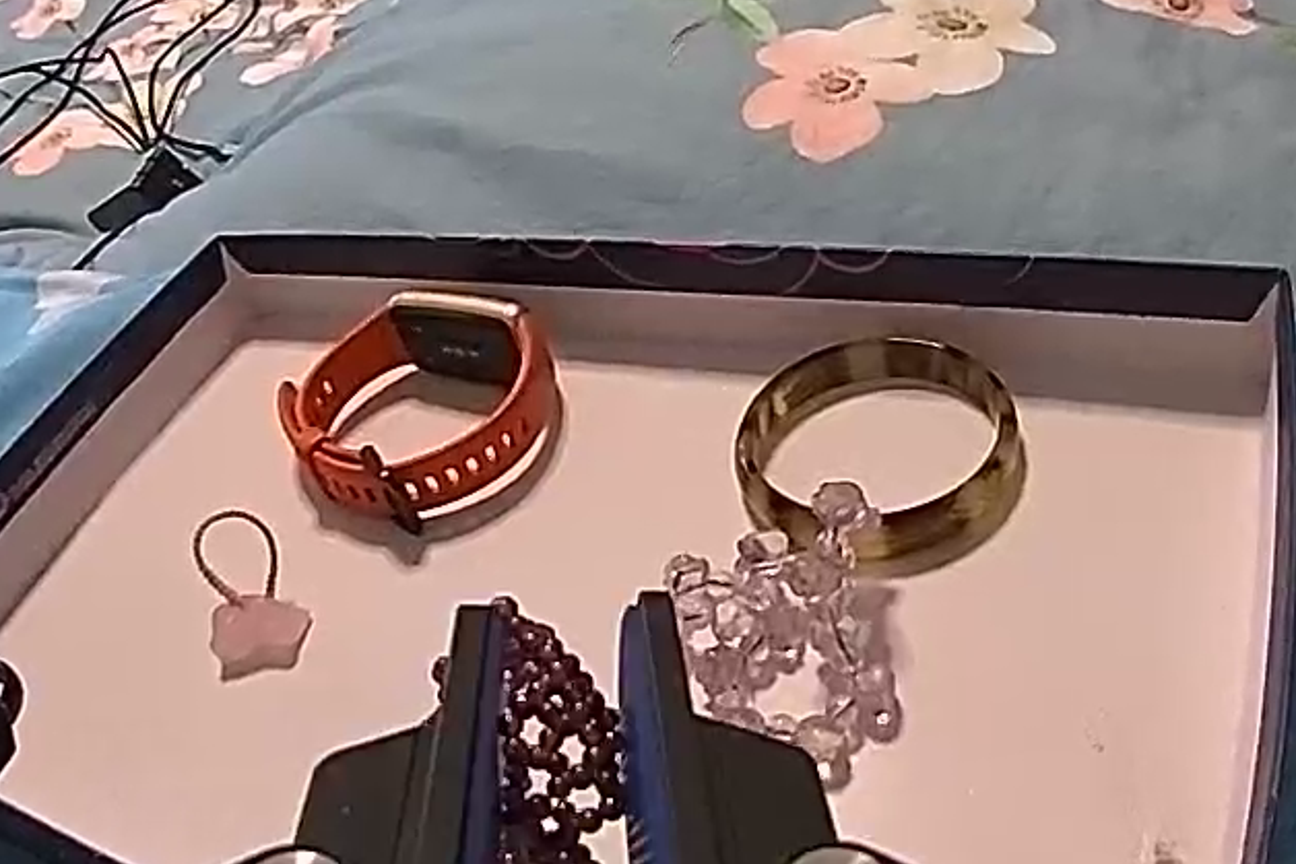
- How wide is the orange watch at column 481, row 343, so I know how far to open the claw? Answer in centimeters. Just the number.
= 6.6
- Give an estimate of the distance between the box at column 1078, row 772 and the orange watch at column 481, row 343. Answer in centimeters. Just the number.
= 17.8
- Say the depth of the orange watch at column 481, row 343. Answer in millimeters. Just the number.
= 318
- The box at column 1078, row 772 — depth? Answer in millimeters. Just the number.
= 196
